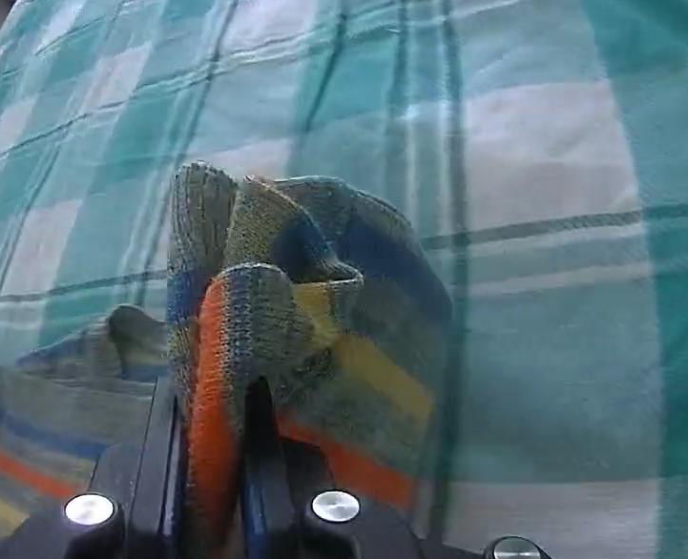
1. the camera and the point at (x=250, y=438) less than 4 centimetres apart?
no
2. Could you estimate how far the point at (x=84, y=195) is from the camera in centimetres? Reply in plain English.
It's about 39.2 centimetres away.
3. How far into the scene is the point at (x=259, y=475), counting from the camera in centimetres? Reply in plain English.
The camera is 8.3 centimetres from the point at (x=259, y=475).
